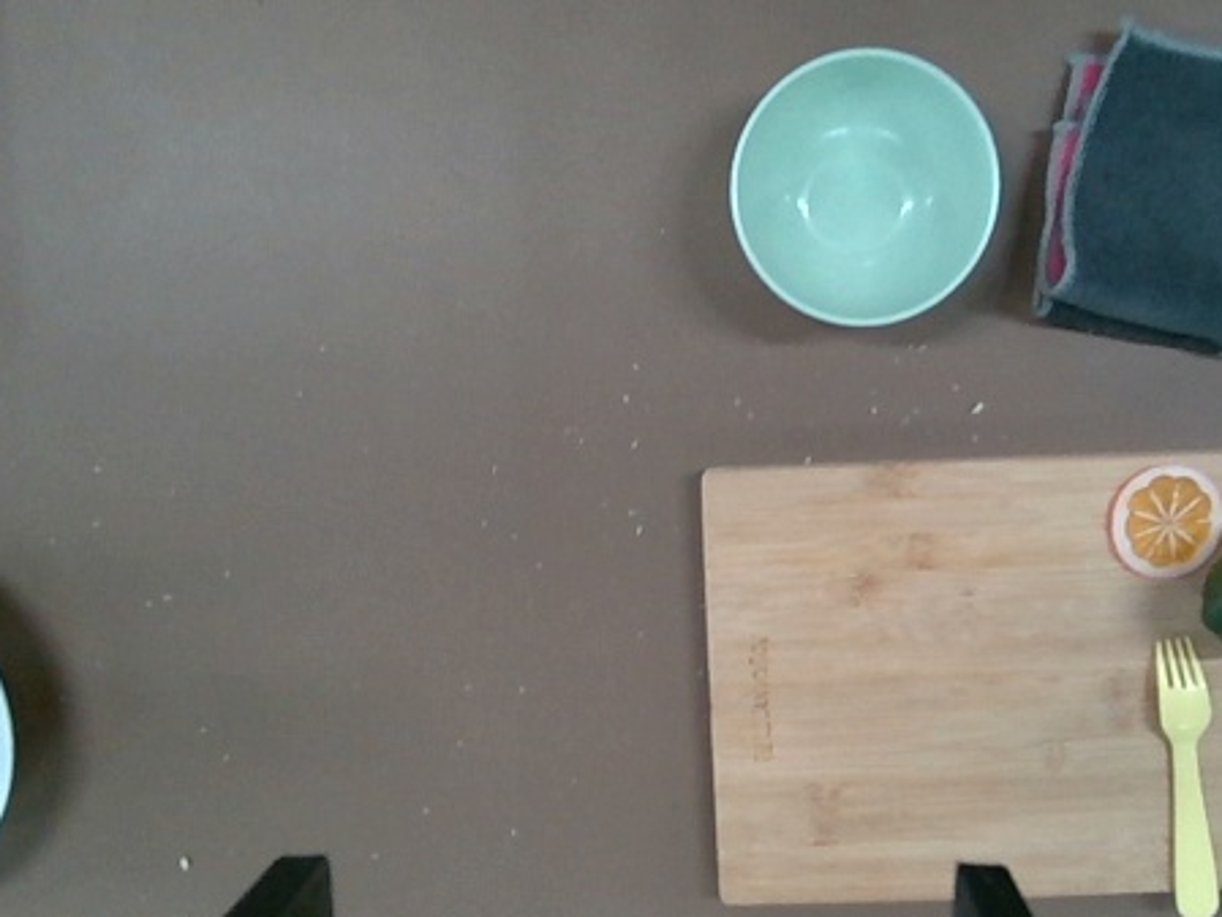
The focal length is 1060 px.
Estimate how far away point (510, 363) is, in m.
0.539
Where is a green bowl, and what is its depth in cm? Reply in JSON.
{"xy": [866, 189], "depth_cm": 50.7}
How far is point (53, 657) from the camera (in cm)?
57.1
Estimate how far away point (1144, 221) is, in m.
0.500
